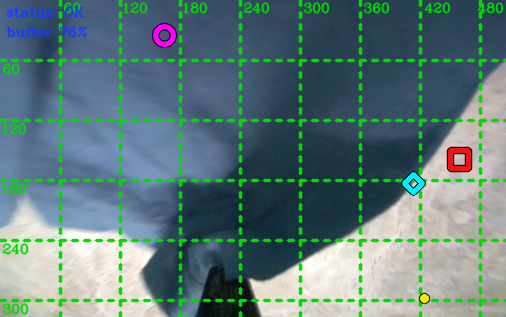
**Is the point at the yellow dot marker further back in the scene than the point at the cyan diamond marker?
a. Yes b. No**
a. Yes

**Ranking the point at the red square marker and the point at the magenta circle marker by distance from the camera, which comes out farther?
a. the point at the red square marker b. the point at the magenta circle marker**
a. the point at the red square marker

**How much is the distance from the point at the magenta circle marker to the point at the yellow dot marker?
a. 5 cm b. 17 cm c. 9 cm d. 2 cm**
b. 17 cm

